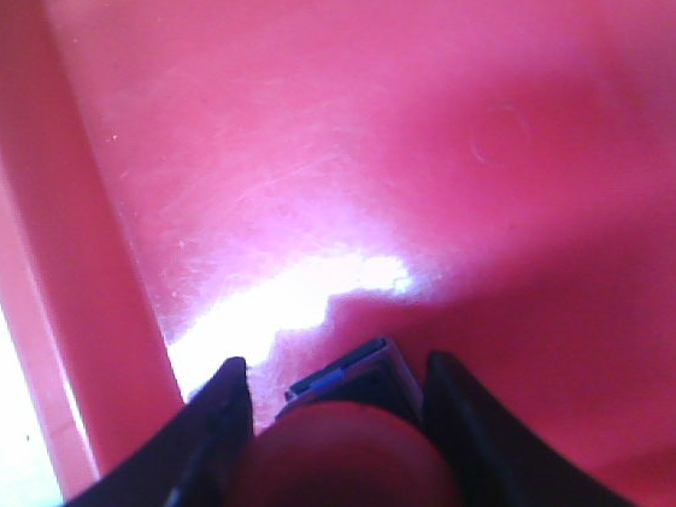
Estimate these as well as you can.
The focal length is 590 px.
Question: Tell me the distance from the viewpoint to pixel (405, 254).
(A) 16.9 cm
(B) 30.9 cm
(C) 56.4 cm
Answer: (A) 16.9 cm

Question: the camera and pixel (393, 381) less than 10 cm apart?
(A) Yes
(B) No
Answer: (B) No

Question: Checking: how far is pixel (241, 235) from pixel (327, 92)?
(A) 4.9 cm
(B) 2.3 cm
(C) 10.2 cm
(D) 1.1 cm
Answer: (A) 4.9 cm

